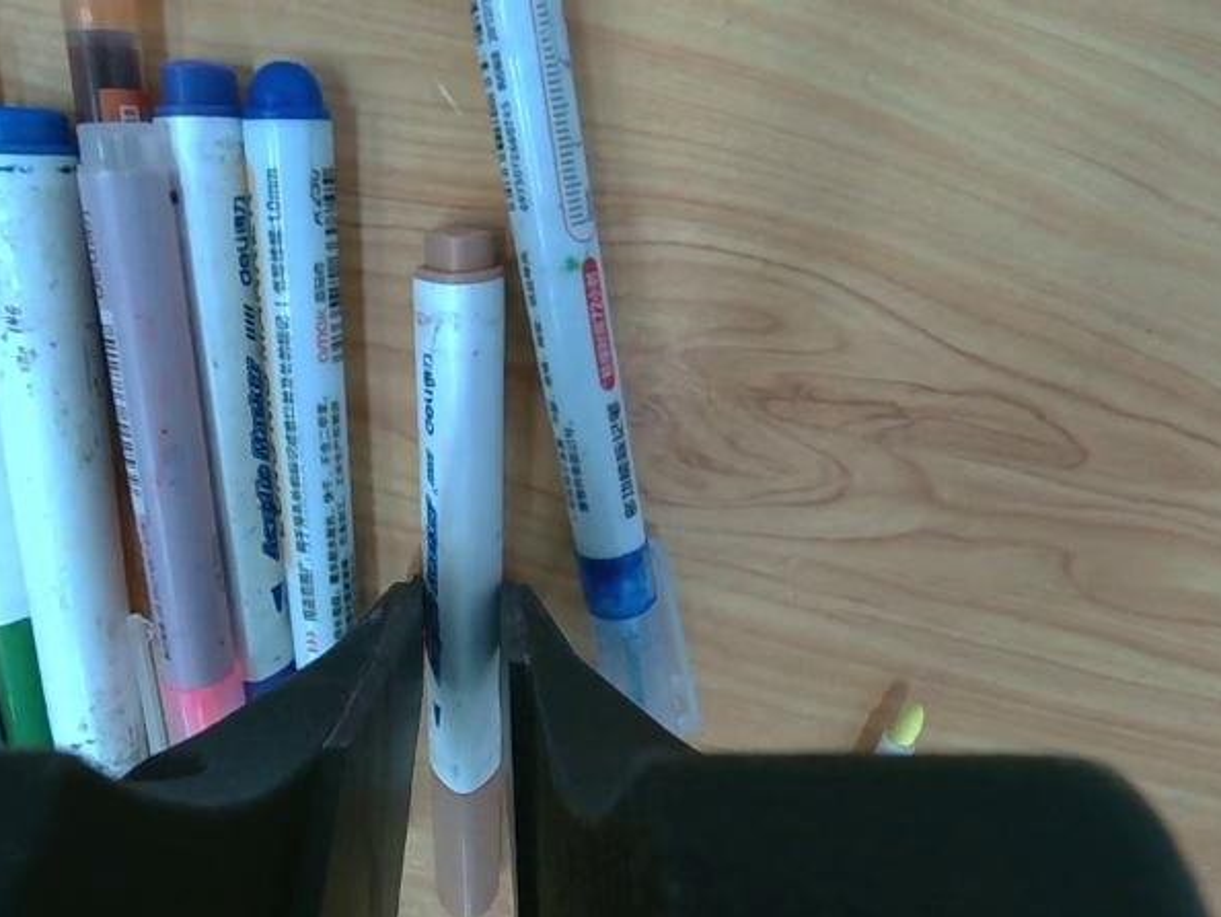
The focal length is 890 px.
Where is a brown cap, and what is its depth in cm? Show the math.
Pixel: (457, 245)
Endpoints: (424, 254), (496, 254)
Size in pixels = 496 − 424 = 72 px
Physical size ≈ 1.0 cm
Distance from the camera = focal length × physical size / size in pixels = 890 × 1.0 / 72 = 12.4 cm
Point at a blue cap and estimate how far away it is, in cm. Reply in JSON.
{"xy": [282, 87], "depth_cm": 11.3}
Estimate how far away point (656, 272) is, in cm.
13.2
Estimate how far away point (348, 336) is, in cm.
13.6
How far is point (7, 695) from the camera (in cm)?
14.5
